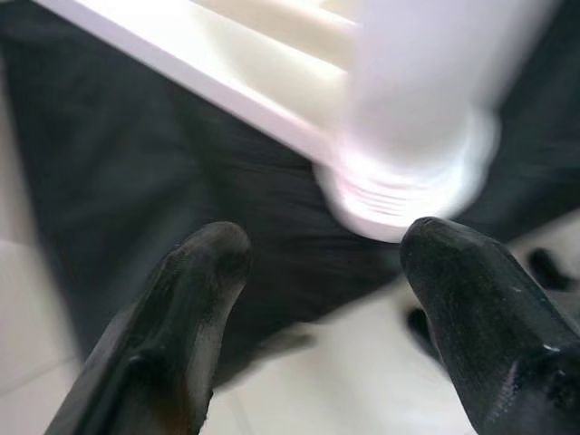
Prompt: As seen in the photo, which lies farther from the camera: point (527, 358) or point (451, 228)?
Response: point (451, 228)

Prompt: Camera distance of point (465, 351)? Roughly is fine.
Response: around 7 cm

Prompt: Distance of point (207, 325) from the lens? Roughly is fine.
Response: around 7 cm

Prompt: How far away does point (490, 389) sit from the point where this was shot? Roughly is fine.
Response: around 6 cm

